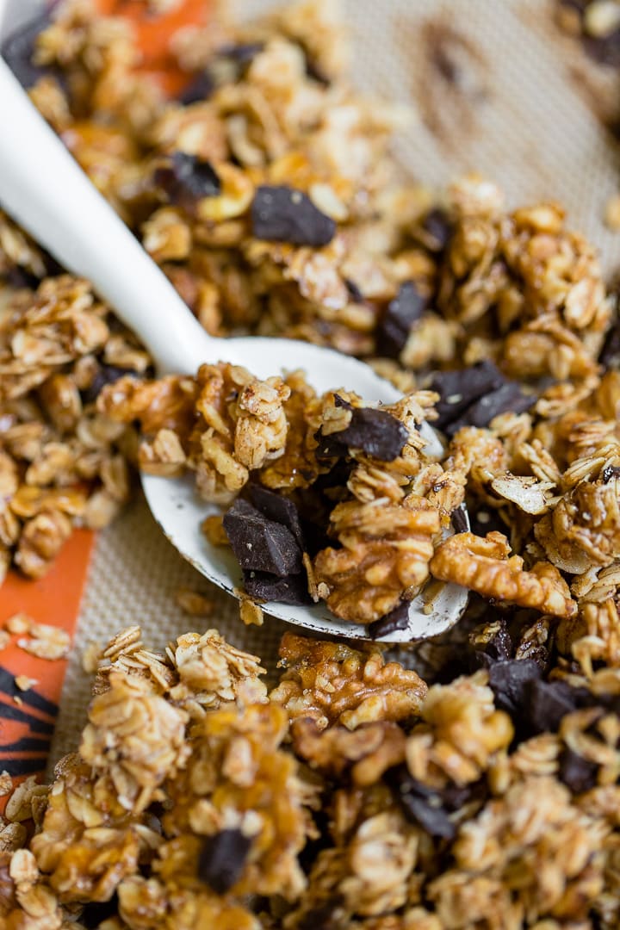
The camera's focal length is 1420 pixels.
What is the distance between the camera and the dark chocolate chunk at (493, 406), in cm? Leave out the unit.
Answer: 28.4
